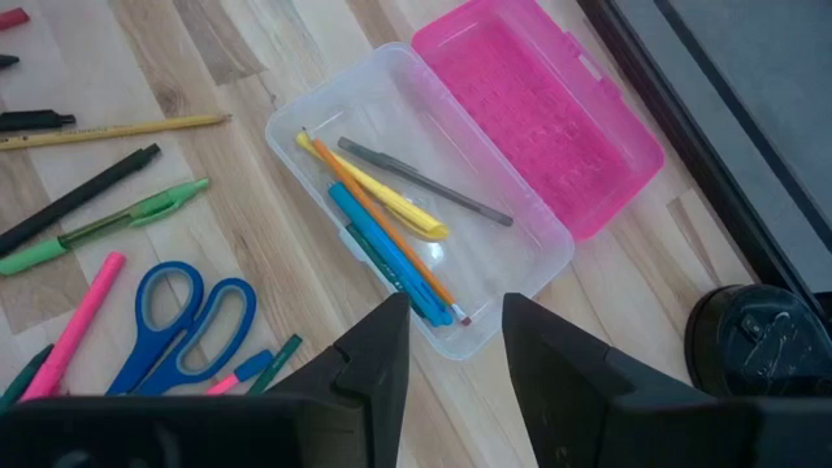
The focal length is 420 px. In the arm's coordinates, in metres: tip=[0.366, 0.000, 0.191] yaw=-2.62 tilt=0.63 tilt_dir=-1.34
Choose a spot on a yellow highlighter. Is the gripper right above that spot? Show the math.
Yellow highlighter: pixel (411, 215)
Going straight down, the gripper lands at: (371, 329)
Gap right in the image ≈ 0.026 m
Gap up in the image ≈ 0.085 m
Image right, in the arm's axes = (cos(yaw), sin(yaw)) = (cos(-2.62), sin(-2.62)) = (-0.867, -0.498)
Image up, in the arm's axes = (-sin(yaw), cos(yaw)) = (0.498, -0.867)
Move = gap right × image right + gap up × image up = 0.026 × (-0.867, -0.498) + 0.085 × (0.498, -0.867) = (0.020, -0.087) m
New position = tip + move = (0.366, 0.000) + (0.020, -0.087) = (0.386, -0.087) m
Length of the move = √(0.020² + (-0.087)²) = 0.089 m
Lined up (within 0.02 m)? 0.089 ≥ 0.02, so no
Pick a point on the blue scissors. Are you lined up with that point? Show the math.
Blue scissors: pixel (195, 319)
Going straight down, the gripper lands at: (371, 329)
Gap right in the image ≈ -0.118 m
Gap up in the image ≈ 0.005 m
Image right, in the arm's axes = (cos(yaw), sin(yaw)) = (cos(-2.62), sin(-2.62)) = (-0.867, -0.498)
Image up, in the arm's axes = (-sin(yaw), cos(yaw)) = (0.498, -0.867)
Move = gap right × image right + gap up × image up = -0.118 × (-0.867, -0.498) + 0.005 × (0.498, -0.867) = (0.105, 0.054) m
New position = tip + move = (0.366, 0.000) + (0.105, 0.054) = (0.471, 0.054) m
Length of the move = √(0.105² + 0.054²) = 0.118 m
Lined up (within 0.02 m)? 0.118 ≥ 0.02, so no
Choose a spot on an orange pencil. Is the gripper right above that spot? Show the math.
Orange pencil: pixel (345, 177)
Going straight down, the gripper lands at: (371, 329)
Gap right in the image ≈ -0.025 m
Gap up in the image ≈ 0.110 m
Image right, in the arm's axes = (cos(yaw), sin(yaw)) = (cos(-2.62), sin(-2.62)) = (-0.867, -0.498)
Image up, in the arm's axes = (-sin(yaw), cos(yaw)) = (0.498, -0.867)
Move = gap right × image right + gap up × image up = -0.025 × (-0.867, -0.498) + 0.110 × (0.498, -0.867) = (0.076, -0.083) m
New position = tip + move = (0.366, 0.000) + (0.076, -0.083) = (0.442, -0.083) m
Length of the move = √(0.076² + (-0.083)²) = 0.113 m
Lined up (within 0.02 m)? 0.113 ≥ 0.02, so no
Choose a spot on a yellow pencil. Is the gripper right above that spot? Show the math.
Yellow pencil: pixel (117, 130)
Going straight down, the gripper lands at: (371, 329)
Gap right in the image ≈ -0.186 m
Gap up in the image ≈ 0.136 m
Image right, in the arm's axes = (cos(yaw), sin(yaw)) = (cos(-2.62), sin(-2.62)) = (-0.867, -0.498)
Image up, in the arm's axes = (-sin(yaw), cos(yaw)) = (0.498, -0.867)
Move = gap right × image right + gap up × image up = -0.186 × (-0.867, -0.498) + 0.136 × (0.498, -0.867) = (0.229, -0.025) m
New position = tip + move = (0.366, 0.000) + (0.229, -0.025) = (0.595, -0.025) m
Length of the move = √(0.229² + (-0.025)²) = 0.230 m
Lined up (within 0.02 m)? 0.230 ≥ 0.02, so no
